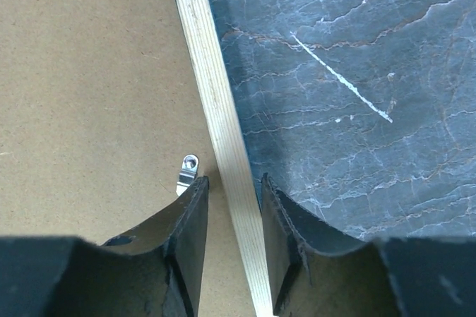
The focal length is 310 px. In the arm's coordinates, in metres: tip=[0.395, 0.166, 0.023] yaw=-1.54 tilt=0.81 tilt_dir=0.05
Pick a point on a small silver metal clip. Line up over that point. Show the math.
Small silver metal clip: at (187, 170)
Spot straight below the gripper: (234, 181)
Gap right in the image ≈ -0.025 m
Gap up in the image ≈ 0.005 m
Image right, in the arm's axes = (cos(yaw), sin(yaw)) = (cos(-1.54), sin(-1.54)) = (0.031, -1.000)
Image up, in the arm's axes = (-sin(yaw), cos(yaw)) = (1.000, 0.031)
Move = gap right × image right + gap up × image up = -0.025 × (0.031, -1.000) + 0.005 × (1.000, 0.031) = (0.004, 0.025) m
Target = tip + move = (0.395, 0.166) + (0.004, 0.025) = (0.399, 0.191) m
Length of the move = √(0.004² + 0.025²) = 0.025 m
Lined up before moving (within 0.02 m)? 0.025 ≥ 0.02, so no
